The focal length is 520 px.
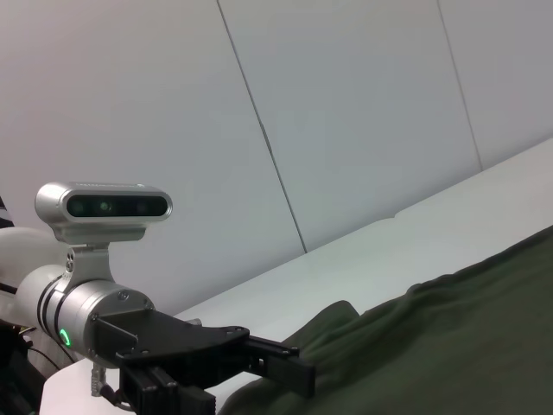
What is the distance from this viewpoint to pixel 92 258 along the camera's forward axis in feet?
1.204

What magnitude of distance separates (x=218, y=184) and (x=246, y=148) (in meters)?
0.076

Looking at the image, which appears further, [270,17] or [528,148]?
[528,148]

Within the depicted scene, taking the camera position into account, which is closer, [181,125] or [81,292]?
[81,292]

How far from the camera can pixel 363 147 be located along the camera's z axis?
3.009 feet

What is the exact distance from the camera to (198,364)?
27.7cm

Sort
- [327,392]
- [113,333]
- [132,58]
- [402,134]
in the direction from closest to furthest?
[113,333] → [327,392] → [132,58] → [402,134]

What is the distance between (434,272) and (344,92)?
0.391 meters

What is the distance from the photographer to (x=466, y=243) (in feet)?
2.232

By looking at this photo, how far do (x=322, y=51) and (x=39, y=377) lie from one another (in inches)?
53.69

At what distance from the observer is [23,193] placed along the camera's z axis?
0.757 m

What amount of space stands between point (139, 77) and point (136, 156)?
0.119 metres

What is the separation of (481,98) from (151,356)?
88.9 centimetres

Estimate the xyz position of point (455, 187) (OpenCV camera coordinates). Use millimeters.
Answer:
(315, -40, 949)

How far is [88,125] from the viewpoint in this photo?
0.774 metres

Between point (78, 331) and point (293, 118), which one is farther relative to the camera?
point (293, 118)

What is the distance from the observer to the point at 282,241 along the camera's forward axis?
888mm

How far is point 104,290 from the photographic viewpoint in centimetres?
34.4

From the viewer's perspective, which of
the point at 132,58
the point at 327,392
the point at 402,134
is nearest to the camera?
the point at 327,392

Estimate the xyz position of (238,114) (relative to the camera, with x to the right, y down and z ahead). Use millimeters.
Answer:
(-68, -153, 842)

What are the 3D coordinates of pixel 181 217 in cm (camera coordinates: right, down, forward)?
(-15.8, 1.3, 83.1)

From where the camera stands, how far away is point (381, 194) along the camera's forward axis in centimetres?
93.8

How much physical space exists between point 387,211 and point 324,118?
0.204 meters
